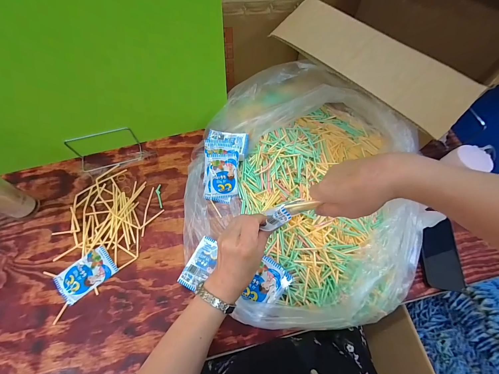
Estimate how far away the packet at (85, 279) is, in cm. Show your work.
Edge pixels: (59, 293), (110, 256)
Real size ≈ 12.9 cm
Apparent size = √((110 - 59)² + (293 - 256)²) = 63 px
Focal length ≈ 230 px
Distance = focal length · real size / apparent size = 230 · 12.9 / 63 = 47.1 cm
